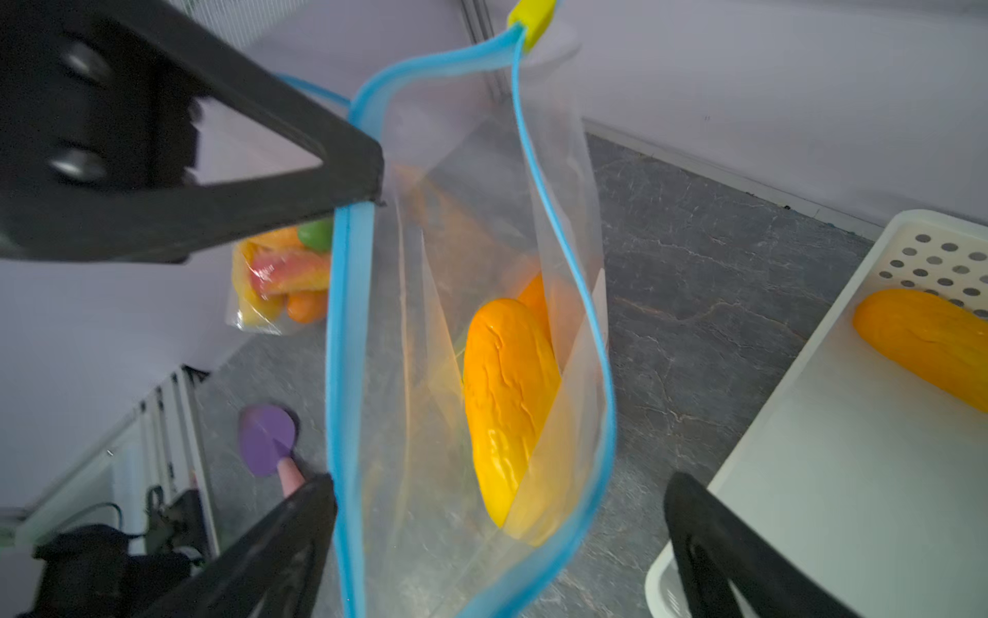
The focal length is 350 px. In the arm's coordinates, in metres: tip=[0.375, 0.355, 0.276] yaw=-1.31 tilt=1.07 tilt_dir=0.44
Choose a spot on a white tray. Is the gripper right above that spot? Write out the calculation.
White tray: pixel (854, 481)
Going straight down, the gripper lands at: (585, 529)
Error right in the image: about 0.203 m
Error up in the image: about 0.030 m
Image right, in the arm's axes = (cos(yaw), sin(yaw)) = (cos(-1.31), sin(-1.31)) = (0.258, -0.966)
Image up, in the arm's axes = (-sin(yaw), cos(yaw)) = (0.966, 0.258)
Move = error right * image right + error up * image up = 0.203 * (0.258, -0.966) + 0.030 * (0.966, 0.258) = (0.081, -0.188) m
New position = tip + move = (0.375, 0.355) + (0.081, -0.188) = (0.456, 0.167) m
Length of the move = sqrt(0.081^2 + (-0.188)^2) = 0.205 m
Lined up (within 0.02 m)? 0.205 >= 0.02, so no
